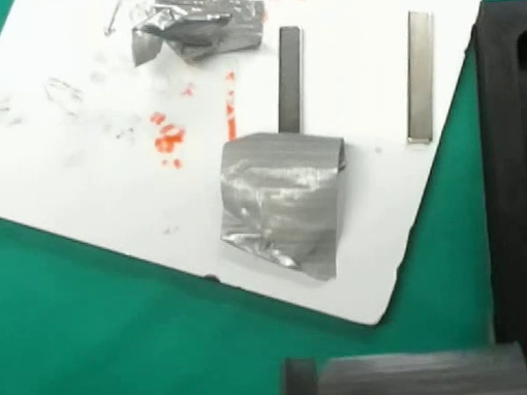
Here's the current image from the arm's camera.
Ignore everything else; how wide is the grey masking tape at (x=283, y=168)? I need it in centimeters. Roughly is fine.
Just about 5 centimeters.

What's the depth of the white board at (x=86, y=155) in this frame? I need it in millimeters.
I'd say 329 millimeters.

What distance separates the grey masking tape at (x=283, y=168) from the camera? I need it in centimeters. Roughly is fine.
That's 30 centimeters.

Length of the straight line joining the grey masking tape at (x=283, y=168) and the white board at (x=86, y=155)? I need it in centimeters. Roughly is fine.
About 9 centimeters, straight-line.

